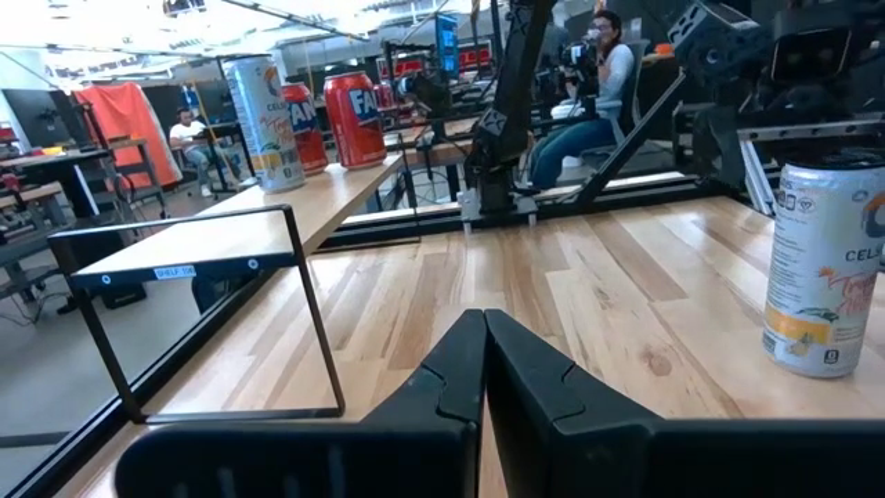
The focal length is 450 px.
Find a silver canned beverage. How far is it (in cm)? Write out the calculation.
Pixel: (250, 71)
Edge pixels: (242, 129), (287, 116)
Apparent size = sqrt((287 - 242)**2 + (129 - 116)**2) = 47 px
Actual size ~ 5.3 cm
Distance from the camera = focal length * actual size / apparent size = 450 * 5.3 / 47 = 50.7 cm
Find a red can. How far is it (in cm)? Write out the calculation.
Pixel: (351, 105)
Edge pixels: (332, 125), (379, 115)
Apparent size = sqrt((379 - 332)**2 + (125 - 115)**2) = 48 px
Actual size ~ 6.4 cm
Distance from the camera = focal length * actual size / apparent size = 450 * 6.4 / 48 = 60.0 cm
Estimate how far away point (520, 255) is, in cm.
62.6
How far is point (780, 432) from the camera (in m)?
0.035
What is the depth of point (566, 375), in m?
0.070
